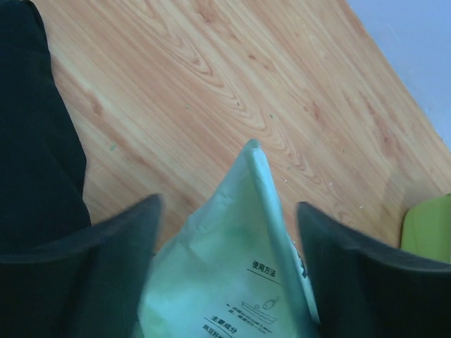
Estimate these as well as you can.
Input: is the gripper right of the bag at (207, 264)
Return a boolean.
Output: true
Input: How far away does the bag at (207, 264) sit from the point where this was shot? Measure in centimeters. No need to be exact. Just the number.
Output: 15
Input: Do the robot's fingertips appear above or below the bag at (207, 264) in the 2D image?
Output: above
